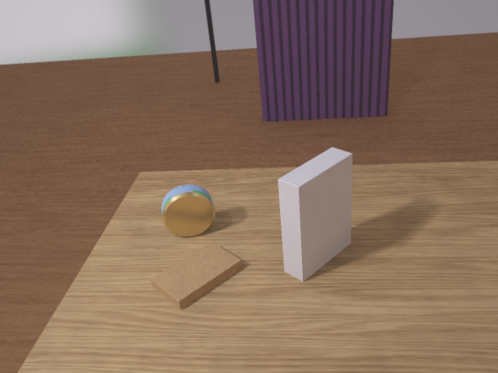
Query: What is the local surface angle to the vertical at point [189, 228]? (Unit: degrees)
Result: roughly 0 deg
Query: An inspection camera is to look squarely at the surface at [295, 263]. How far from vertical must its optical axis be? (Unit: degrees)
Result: roughly 90 deg
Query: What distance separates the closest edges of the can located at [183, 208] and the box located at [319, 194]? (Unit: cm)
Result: roughly 15 cm
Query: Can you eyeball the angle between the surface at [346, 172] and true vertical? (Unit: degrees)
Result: roughly 0 deg
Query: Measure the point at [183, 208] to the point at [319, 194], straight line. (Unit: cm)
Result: roughly 23 cm
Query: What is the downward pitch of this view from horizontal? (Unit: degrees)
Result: roughly 30 deg
